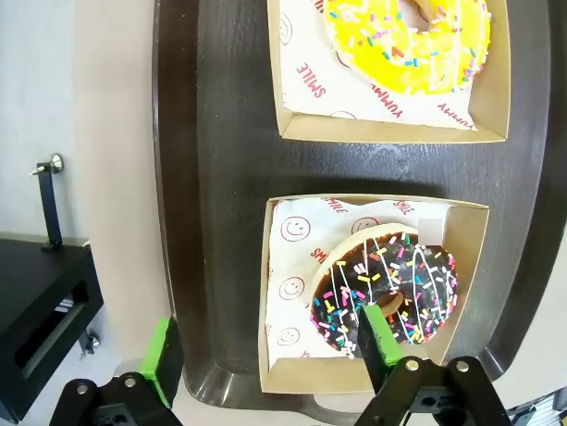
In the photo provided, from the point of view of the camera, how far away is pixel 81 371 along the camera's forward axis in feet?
4.485

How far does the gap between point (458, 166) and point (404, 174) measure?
0.131 feet

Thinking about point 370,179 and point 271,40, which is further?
point 370,179

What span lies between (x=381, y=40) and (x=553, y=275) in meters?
0.271

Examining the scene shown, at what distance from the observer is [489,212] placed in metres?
0.212

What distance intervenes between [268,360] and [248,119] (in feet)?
0.534

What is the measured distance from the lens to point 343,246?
0.187 meters

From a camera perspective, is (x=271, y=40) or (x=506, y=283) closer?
(x=271, y=40)

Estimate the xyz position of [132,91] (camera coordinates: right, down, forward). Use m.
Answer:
(-0.093, -0.075, 0.183)

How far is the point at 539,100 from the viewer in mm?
185

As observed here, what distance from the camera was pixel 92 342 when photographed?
1.275 meters

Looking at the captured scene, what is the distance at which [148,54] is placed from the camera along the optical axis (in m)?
0.176

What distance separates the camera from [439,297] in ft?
0.598

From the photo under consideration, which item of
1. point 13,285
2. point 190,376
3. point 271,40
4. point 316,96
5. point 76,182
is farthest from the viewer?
point 76,182

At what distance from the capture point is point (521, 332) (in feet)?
0.741

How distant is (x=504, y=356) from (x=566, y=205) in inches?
5.81

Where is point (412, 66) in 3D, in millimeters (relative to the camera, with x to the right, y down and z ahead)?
(63, -71, 144)

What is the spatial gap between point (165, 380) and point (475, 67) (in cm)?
19.8

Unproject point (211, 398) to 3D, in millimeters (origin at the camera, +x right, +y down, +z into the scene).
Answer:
(-57, 149, 236)

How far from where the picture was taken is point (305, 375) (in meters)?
0.227

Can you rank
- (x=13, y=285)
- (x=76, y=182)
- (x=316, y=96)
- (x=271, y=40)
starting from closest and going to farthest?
(x=271, y=40), (x=316, y=96), (x=13, y=285), (x=76, y=182)

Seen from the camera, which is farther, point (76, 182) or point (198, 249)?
point (76, 182)

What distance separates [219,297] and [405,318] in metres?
0.126
